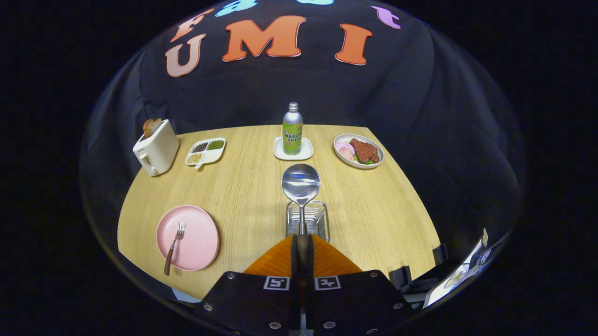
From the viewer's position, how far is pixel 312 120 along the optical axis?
29.93 inches

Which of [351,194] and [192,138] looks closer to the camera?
[351,194]

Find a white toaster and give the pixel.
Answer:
(156, 147)

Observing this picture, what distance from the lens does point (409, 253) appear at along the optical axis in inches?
10.43

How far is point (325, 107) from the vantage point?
27.45 inches

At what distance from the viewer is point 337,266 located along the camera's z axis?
0.272 feet

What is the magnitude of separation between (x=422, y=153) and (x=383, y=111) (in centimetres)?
32.6

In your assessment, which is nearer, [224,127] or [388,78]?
[388,78]

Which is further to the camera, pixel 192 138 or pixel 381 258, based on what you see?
pixel 192 138

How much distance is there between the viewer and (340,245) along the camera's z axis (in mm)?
298

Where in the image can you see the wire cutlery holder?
(307, 219)

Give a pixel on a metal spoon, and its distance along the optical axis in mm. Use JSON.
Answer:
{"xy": [301, 184], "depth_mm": 164}

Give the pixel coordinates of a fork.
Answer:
(173,246)

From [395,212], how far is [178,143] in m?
0.912

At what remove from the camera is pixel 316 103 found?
26.72 inches

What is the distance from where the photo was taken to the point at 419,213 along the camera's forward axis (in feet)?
1.152

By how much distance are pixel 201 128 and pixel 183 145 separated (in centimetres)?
26.0

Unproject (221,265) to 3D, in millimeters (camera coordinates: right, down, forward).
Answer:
(-181, 233, 246)

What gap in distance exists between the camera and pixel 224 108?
66.0 cm

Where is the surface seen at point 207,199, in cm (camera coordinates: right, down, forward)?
(-27.3, 8.1, 37.3)

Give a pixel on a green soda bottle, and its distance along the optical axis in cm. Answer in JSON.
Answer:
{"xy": [293, 129], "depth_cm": 42.9}

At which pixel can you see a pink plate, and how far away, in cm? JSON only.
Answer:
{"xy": [195, 233], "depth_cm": 28.5}

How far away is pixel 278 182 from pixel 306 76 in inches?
21.61
